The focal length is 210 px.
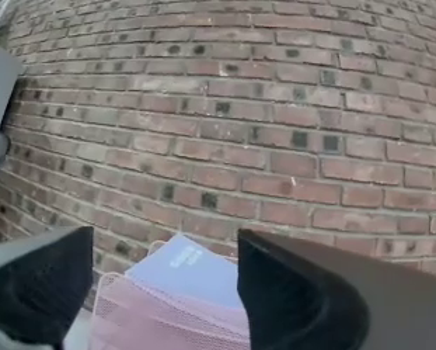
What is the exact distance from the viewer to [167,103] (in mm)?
554

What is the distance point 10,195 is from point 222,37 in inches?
37.18

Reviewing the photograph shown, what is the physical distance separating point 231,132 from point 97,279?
55.6cm

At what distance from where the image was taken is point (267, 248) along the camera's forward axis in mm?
85

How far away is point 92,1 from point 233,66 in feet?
2.326

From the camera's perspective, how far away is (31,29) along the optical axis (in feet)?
2.027

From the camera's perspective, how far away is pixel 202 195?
0.537 m

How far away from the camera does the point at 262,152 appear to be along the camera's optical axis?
0.534 metres

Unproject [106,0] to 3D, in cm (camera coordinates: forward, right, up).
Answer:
(59.5, -43.0, 70.3)

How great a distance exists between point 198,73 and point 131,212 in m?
0.430

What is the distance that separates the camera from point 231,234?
0.529m

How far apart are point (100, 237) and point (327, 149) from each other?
643 millimetres

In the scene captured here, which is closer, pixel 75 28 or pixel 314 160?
pixel 314 160

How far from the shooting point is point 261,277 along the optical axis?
86 millimetres

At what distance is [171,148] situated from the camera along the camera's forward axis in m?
0.548

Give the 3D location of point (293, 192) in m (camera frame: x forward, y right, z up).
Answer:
(0.526, 0.181, -0.043)

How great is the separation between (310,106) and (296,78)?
0.279ft

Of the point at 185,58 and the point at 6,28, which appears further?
the point at 6,28

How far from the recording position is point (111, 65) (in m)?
0.573

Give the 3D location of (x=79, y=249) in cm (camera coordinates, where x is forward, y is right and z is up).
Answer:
(8.0, -5.8, -3.5)
